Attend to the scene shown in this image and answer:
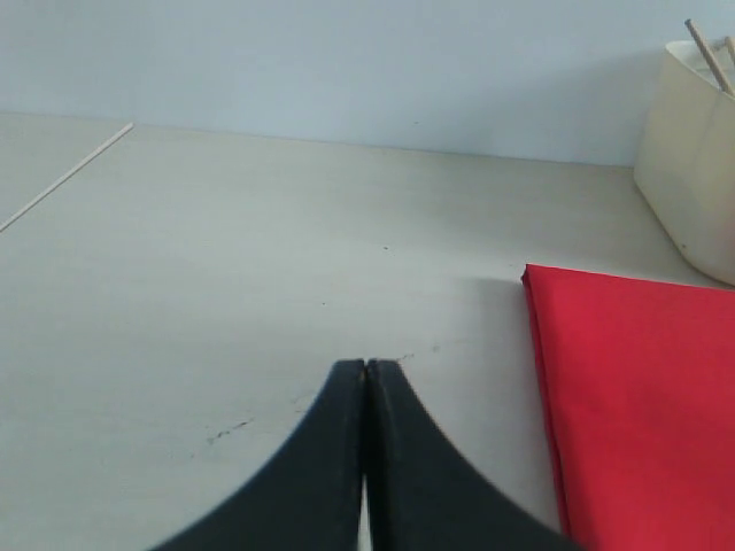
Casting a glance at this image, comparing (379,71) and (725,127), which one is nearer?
(725,127)

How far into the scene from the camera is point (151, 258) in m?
0.49

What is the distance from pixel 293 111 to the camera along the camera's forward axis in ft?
2.30

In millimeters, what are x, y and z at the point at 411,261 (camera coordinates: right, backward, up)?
(41, -495, -10)

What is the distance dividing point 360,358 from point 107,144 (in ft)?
1.54

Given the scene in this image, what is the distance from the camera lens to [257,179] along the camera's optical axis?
0.62 metres

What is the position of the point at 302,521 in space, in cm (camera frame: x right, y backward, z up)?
(-0.7, -6.3, -3.0)

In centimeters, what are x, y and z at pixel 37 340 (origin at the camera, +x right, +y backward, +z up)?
(-22.9, -39.8, -6.3)

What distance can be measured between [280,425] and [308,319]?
0.324 feet

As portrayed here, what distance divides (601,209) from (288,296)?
342mm

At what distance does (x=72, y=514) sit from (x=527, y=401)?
26.6 cm

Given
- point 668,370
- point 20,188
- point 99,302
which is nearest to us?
point 668,370

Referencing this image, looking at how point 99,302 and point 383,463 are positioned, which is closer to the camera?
point 383,463

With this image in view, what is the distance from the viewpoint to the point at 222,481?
0.31 m

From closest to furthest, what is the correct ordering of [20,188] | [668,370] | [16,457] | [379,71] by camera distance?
1. [16,457]
2. [668,370]
3. [20,188]
4. [379,71]

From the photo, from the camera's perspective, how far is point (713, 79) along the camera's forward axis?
609 millimetres

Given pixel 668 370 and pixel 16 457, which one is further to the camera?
pixel 668 370

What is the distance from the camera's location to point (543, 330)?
39.2 centimetres

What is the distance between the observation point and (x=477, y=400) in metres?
0.36

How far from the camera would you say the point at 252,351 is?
39.4 centimetres

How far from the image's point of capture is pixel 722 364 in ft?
1.23

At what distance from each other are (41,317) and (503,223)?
40.4 centimetres
